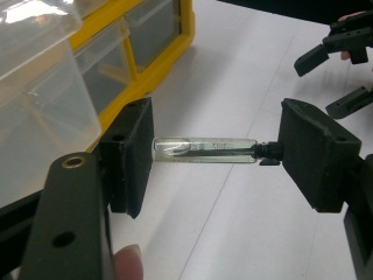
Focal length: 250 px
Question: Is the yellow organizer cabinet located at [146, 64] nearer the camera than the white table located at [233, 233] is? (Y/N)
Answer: N

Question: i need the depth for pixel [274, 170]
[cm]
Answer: 26.3

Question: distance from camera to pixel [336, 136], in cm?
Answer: 7.5

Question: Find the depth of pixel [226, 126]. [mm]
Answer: 301

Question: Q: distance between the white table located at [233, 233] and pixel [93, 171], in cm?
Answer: 18.3

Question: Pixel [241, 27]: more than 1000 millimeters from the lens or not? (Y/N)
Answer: N

